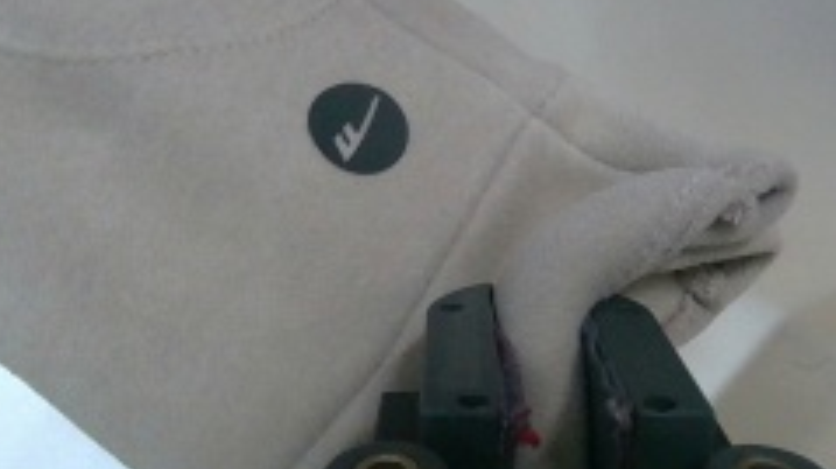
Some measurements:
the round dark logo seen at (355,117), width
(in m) ~0.018 m.
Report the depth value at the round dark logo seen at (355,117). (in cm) ~13.9 cm.
